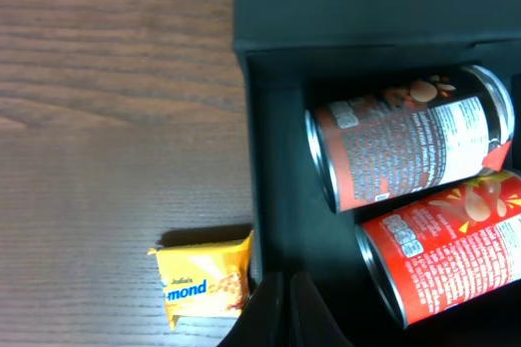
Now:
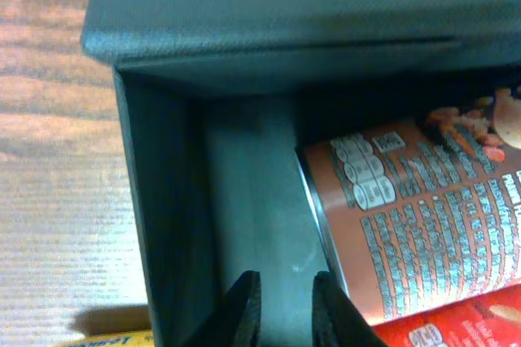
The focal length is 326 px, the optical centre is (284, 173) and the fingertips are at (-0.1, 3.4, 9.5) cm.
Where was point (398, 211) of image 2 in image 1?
[359, 129]
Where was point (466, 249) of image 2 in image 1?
[394, 149]
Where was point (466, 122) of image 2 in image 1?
[397, 91]
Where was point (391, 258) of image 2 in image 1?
[356, 152]
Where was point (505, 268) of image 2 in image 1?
[417, 164]
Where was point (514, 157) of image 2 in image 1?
[418, 105]
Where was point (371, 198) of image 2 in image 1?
[345, 124]
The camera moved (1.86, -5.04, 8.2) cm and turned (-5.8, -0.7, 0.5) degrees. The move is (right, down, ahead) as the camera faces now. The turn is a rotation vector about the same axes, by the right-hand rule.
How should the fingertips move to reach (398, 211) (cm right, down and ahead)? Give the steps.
In image 1: (359, 129)
Lens distortion: small
Without the rotation = (359, 129) rotated by (5.8, 0.7, -0.5) degrees = (364, 94)
Disparity in y = 94 - 211 = -117 px
Pixels from centre = 94 - 173 = -79 px
Depth = (focal length * move down - pixels from centre * move ahead) / disparity = (326 * (-5.04) - (-79) * 8.2) / (-117) = (-1643.04 - (-647.8)) / (-117) = -995.24 / (-117) = 8.5 cm
Right of the camera = (x - centre x) * depth / focal length = (398 - 284) * 8.5 / 326 = 3.0 cm
Down from the camera = (y - centre y) * depth / focal length = (211 - 173) * 8.5 / 326 = 1.0 cm
Offset = (right, down, depth) - fingertips = (3.0, 1.0, 8.5) - (-0.1, 3.4, 9.5) = (3.1, -2.4, -1.0) cm
Between the fingers? no
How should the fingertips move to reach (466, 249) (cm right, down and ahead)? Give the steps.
In image 1: (394, 149)
Lens distortion: small
Without the rotation = (394, 149) rotated by (5.8, 0.7, -0.5) degrees = (400, 114)
Disparity in y = 114 - 249 = -135 px
Pixels from centre = 114 - 173 = -59 px
Depth = (focal length * move down - pixels from centre * move ahead) / disparity = (326 * (-5.04) - (-59) * 8.2) / (-135) = (-1643.04 - (-483.8)) / (-135) = -1159.24 / (-135) = 8.6 cm
Right of the camera = (x - centre x) * depth / focal length = (466 - 284) * 8.6 / 326 = 4.8 cm
Down from the camera = (y - centre y) * depth / focal length = (249 - 173) * 8.6 / 326 = 2.0 cm
Offset = (right, down, depth) - fingertips = (4.8, 2.0, 8.6) - (-0.1, 3.4, 9.5) = (4.9, -1.4, -0.9) cm
Between the fingers? maybe
